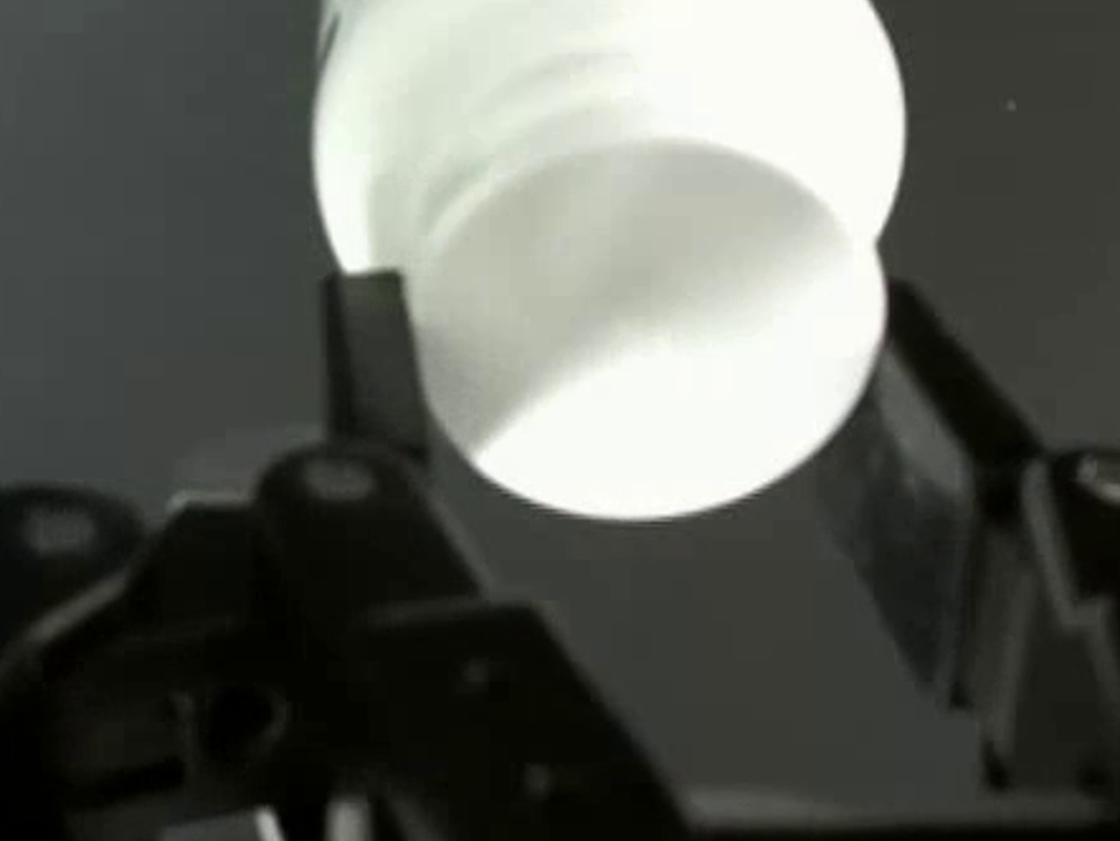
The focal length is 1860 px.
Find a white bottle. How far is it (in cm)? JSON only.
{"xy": [606, 127], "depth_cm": 15.6}
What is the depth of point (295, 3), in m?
0.34
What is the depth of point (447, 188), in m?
0.16
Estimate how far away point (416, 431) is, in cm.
13.9
